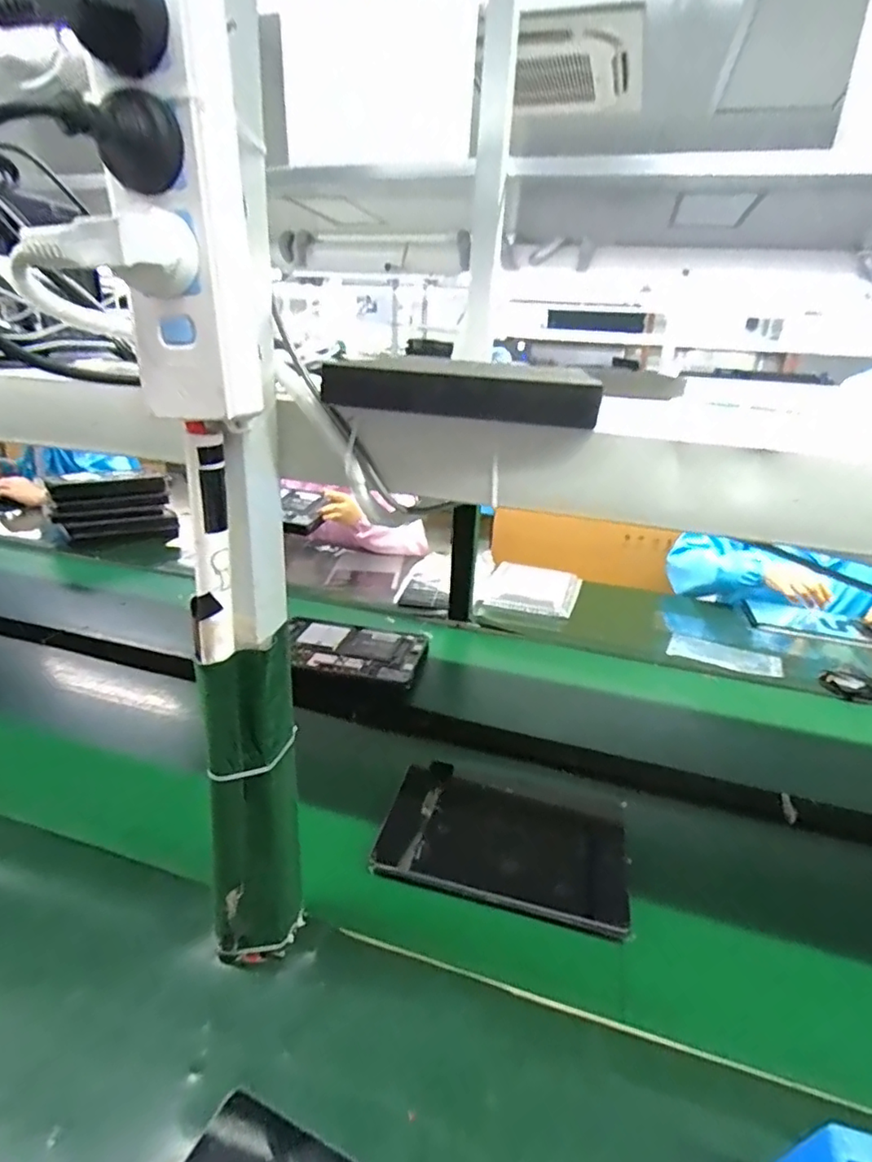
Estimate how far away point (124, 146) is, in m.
0.234
